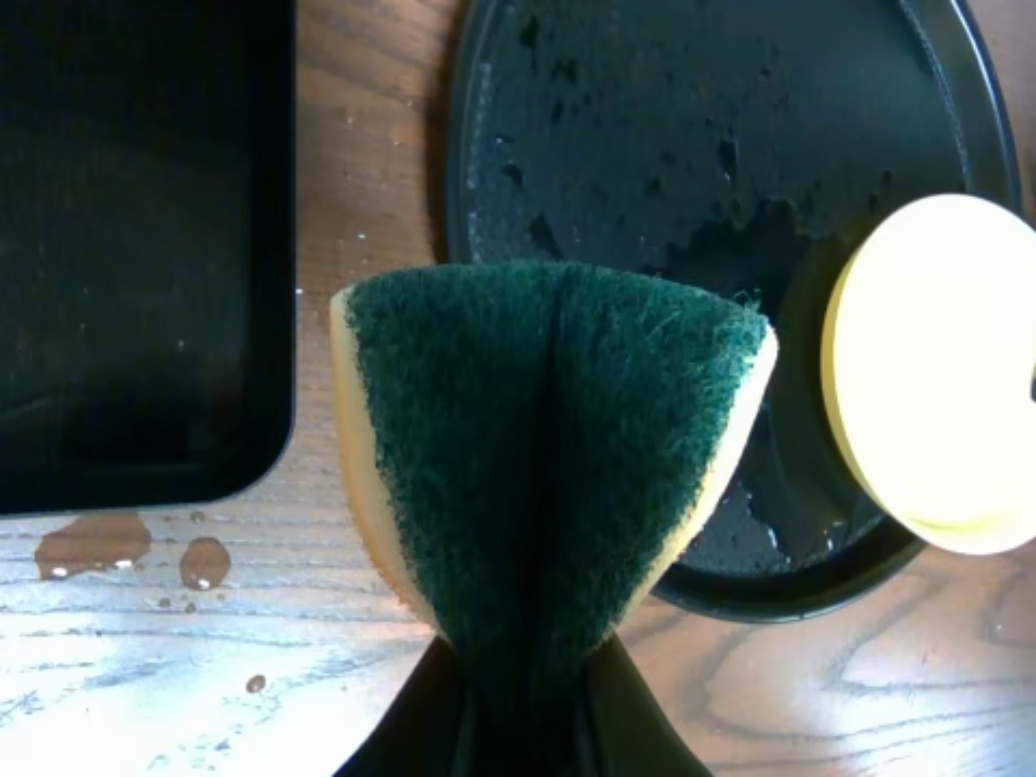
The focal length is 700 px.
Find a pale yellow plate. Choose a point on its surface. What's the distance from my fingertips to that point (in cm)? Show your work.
Where the fingertips would meet: at (514, 637), depth ~ 9.5 cm
Pale yellow plate: at (948, 367), depth ~ 37.7 cm
Forward = object depth - fingertip depth = 37.7 - 9.5 = 28.2 cm
Right of the fingertips ~ 23.2 cm
Down from the fingertips ~ -4.5 cm
Distance = sqrt(forward**2 + right**2 + down**2) = sqrt(28.2**2 + 23.2**2 + (-4.5)**2) = 36.8 cm
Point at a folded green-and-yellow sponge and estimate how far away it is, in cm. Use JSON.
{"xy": [549, 456], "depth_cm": 7.8}
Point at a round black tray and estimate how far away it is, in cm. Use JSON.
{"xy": [689, 108], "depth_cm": 30.9}
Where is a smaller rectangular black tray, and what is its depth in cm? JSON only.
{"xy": [44, 240], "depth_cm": 19.9}
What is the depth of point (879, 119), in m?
0.37
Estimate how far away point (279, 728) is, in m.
0.23
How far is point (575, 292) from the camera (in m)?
0.08
